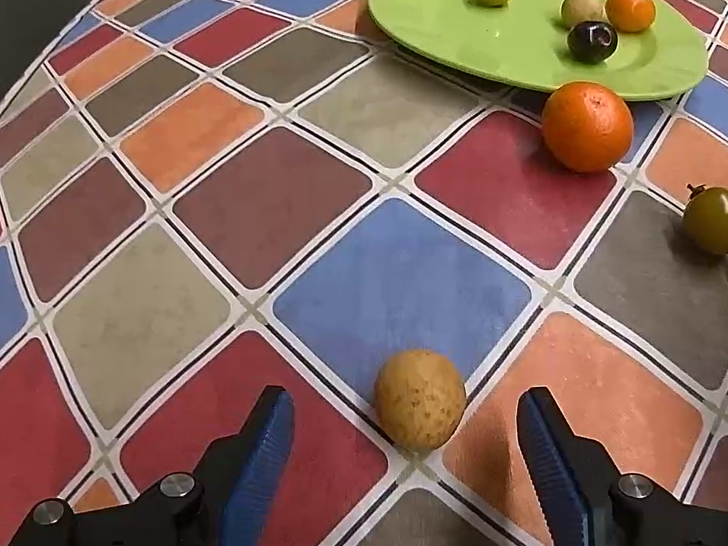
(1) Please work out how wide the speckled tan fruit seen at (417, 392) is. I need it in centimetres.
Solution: 2.5 centimeters
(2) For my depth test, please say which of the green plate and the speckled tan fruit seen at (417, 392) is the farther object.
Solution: the green plate
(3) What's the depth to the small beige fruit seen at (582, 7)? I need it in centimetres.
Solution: 24.4 centimeters
